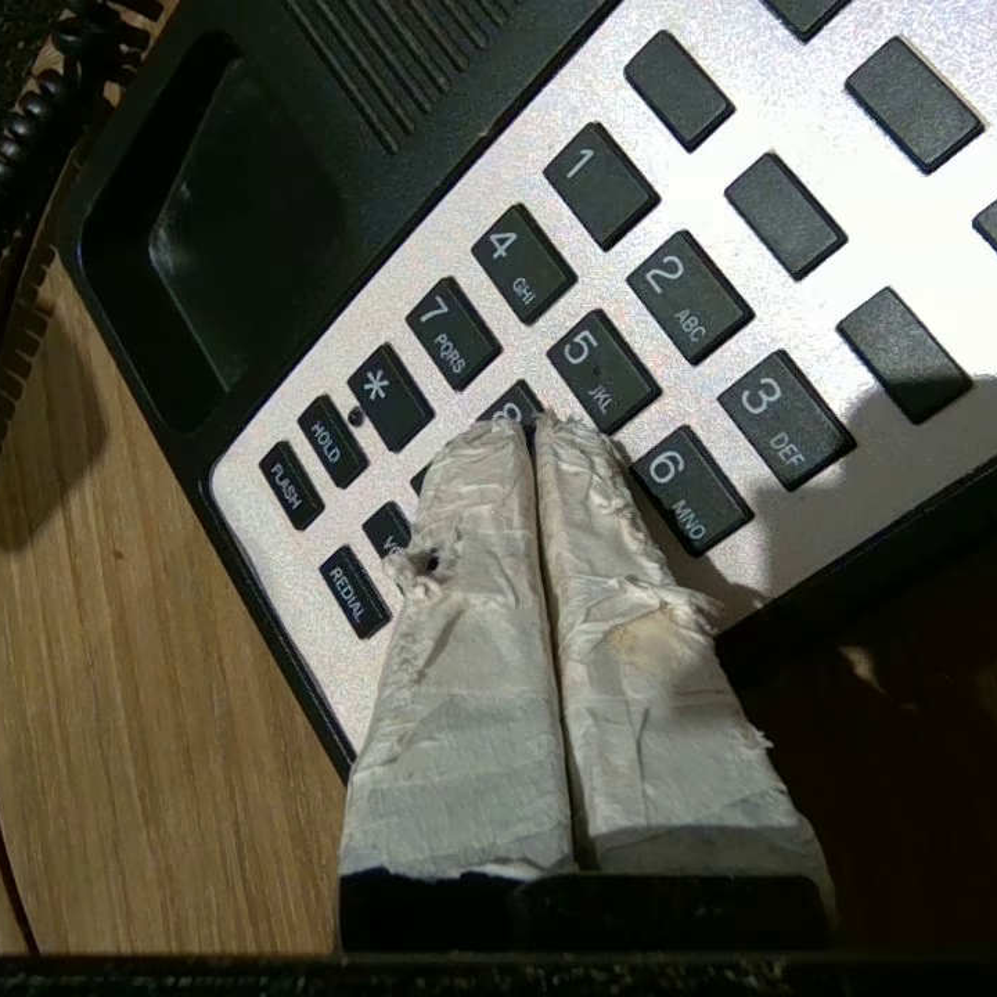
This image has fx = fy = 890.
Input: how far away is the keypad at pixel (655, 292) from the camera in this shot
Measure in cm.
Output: 11.6 centimetres
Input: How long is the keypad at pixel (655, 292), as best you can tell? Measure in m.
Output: 0.015 metres
